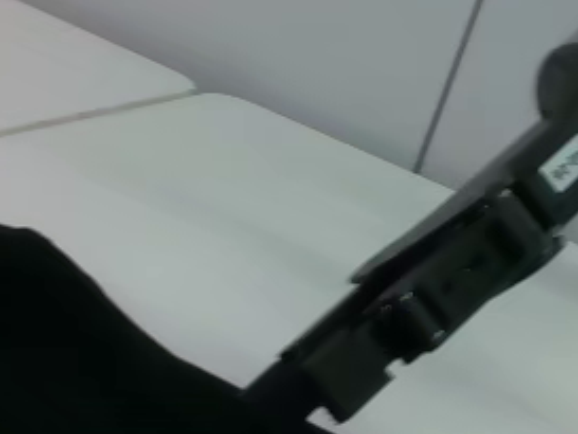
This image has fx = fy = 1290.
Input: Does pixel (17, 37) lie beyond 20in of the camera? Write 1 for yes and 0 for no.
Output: 1
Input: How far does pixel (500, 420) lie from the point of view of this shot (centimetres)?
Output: 57.2cm
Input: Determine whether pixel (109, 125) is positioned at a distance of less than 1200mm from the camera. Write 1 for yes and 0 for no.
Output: 1
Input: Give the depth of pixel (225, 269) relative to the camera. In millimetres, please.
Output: 627mm
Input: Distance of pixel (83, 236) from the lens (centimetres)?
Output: 61.0cm
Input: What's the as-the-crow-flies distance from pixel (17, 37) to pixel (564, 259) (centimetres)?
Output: 39.6cm
